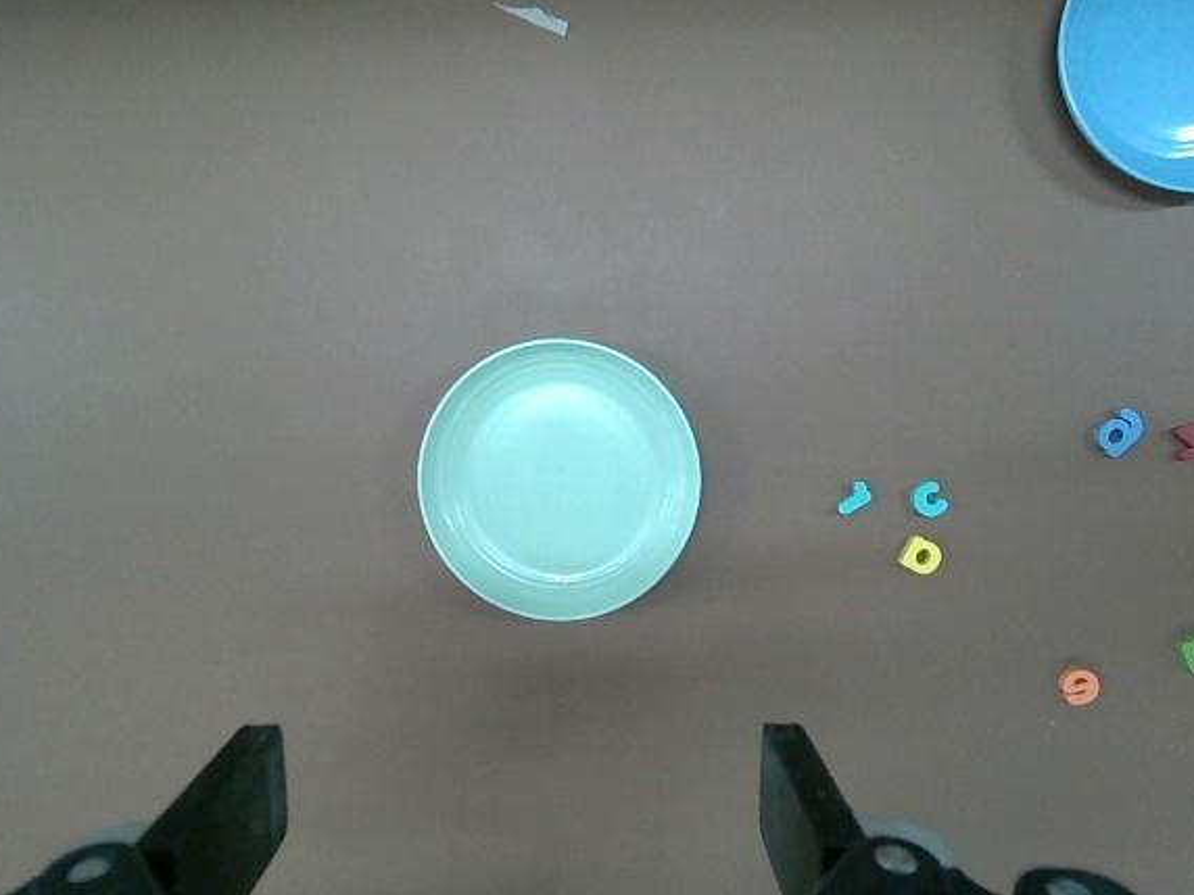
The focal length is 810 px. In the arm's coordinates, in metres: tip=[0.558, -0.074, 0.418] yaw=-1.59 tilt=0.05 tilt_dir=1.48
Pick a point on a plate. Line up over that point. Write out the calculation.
Plate: at (558, 468)
Spot straight below the gripper: (589, 474)
Error right in the picture: about -0.022 m
Error up in the picture: about 0.005 m
Picture right, in the arm's axes = (cos(yaw), sin(yaw)) = (cos(-1.59), sin(-1.59)) = (-0.019, -1.000)
Picture up, in the arm's axes = (-sin(yaw), cos(yaw)) = (1.000, -0.019)
Move = error right * picture right + error up * picture up = -0.022 * (-0.019, -1.000) + 0.005 * (1.000, -0.019) = (0.005, 0.022) m
Target = tip + move = (0.558, -0.074) + (0.005, 0.022) = (0.563, -0.052) m
Length of the move = sqrt(0.005^2 + 0.022^2) = 0.023 m
Lined up before moving (within 0.02 m)? 0.023 >= 0.02, so no
